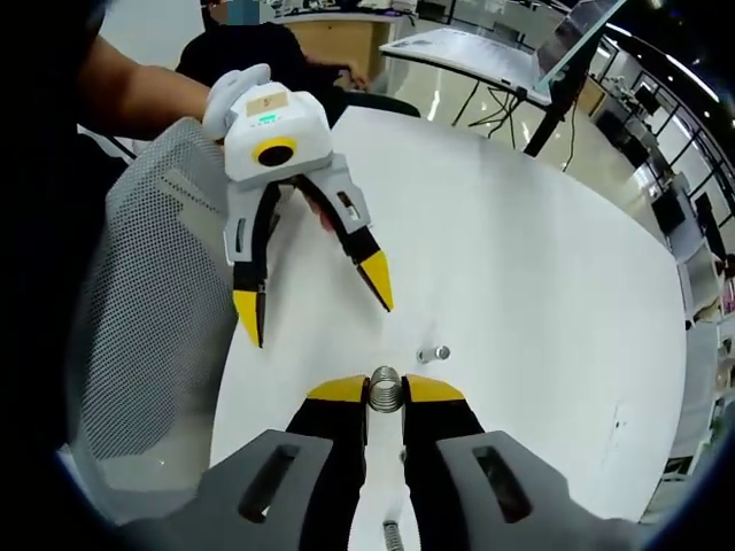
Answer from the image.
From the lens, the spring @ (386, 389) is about 4 in away.
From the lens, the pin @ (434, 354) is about 7 in away.
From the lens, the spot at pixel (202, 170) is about 7 in away.
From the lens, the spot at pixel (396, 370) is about 9 in away.
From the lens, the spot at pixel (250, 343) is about 9 in away.
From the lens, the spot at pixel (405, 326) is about 9 in away.
